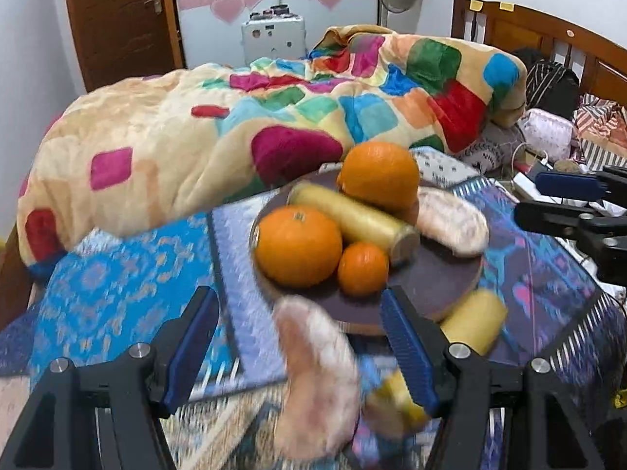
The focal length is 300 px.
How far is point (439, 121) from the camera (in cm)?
56.4
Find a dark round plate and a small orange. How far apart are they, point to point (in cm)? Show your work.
Dark round plate: at (436, 279), depth ≈ 20.9 cm
Small orange: at (363, 270), depth ≈ 19.2 cm
Gap in the image plane ≈ 6.4 cm
Depth gap = 20.9 - 19.2 = 1.7 cm
Total distance = √(gap in the image plane² + depth gap²) = √(6.4² + 1.7²) = 6.6 cm
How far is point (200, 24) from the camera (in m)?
1.574
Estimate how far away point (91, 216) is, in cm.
43.6
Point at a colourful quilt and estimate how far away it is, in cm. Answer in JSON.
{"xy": [141, 154], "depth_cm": 46.8}
